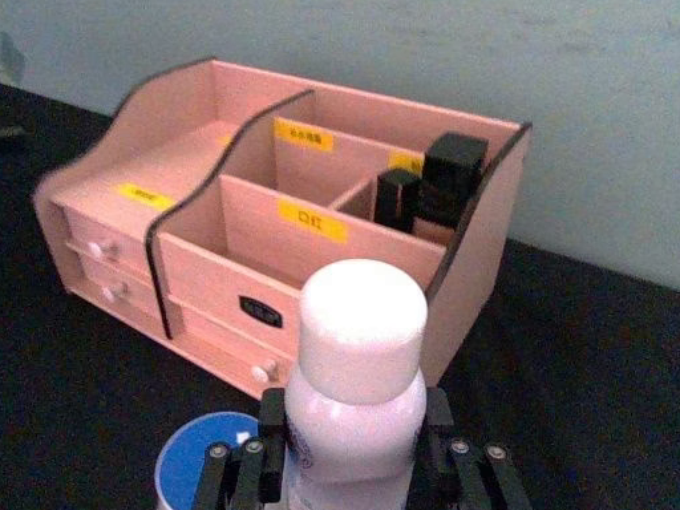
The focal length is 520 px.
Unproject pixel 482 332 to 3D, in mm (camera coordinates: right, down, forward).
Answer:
(101, 55, 372)

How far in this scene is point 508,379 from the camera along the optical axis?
0.339 metres

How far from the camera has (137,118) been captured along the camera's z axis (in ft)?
1.311

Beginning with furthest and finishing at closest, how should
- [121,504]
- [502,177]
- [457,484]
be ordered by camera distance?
1. [502,177]
2. [121,504]
3. [457,484]

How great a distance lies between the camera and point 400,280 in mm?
139

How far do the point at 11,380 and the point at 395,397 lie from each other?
30.1cm

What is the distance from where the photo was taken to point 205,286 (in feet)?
1.007

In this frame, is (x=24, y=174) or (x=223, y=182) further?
(x=24, y=174)

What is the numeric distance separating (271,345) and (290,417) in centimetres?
15.6

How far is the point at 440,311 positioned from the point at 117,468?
0.196 metres

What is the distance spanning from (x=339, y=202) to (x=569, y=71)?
0.703 feet

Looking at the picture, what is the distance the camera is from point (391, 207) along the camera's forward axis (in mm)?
307

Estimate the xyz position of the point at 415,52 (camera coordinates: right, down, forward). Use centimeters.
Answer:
(6.4, -17.4, 44.6)

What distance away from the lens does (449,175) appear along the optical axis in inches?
10.74

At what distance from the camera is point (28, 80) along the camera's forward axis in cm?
77.1

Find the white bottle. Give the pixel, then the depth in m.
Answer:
[357, 369], 0.129 m

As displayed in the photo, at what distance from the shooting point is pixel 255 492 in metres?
0.125

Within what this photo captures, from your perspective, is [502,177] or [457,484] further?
[502,177]
